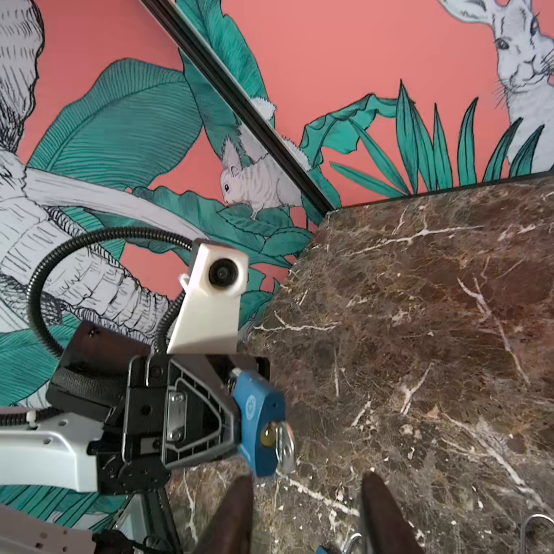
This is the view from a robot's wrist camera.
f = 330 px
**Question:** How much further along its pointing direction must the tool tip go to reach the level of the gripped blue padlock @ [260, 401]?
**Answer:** about 2.1 in

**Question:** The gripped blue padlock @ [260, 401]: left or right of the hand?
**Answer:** left

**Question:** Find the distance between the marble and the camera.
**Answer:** about 13.8 in

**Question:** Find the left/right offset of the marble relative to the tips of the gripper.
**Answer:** right by 9.1 in

